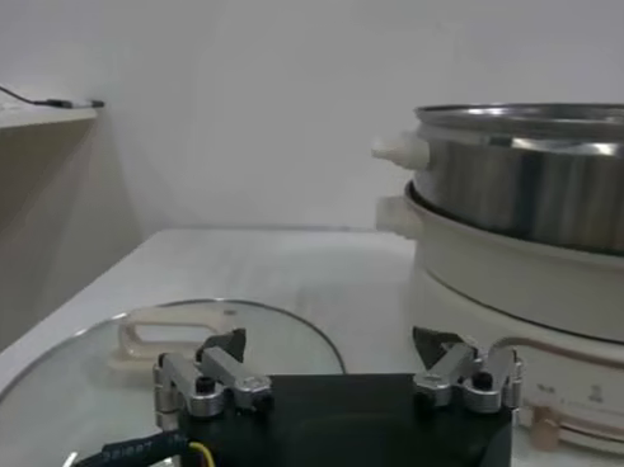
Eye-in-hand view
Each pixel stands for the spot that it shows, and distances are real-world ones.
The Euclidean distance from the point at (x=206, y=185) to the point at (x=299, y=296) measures 32.2 centimetres.
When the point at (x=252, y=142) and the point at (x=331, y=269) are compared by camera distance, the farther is the point at (x=252, y=142).
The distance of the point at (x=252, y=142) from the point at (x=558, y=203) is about 53.9 centimetres.
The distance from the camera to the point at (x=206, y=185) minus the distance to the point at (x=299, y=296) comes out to 22.2 centimetres.
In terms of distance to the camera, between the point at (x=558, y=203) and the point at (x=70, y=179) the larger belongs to the point at (x=70, y=179).
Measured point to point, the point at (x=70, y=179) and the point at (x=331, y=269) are 51.5 centimetres apart.
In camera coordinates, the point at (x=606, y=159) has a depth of 22.2 centimetres.
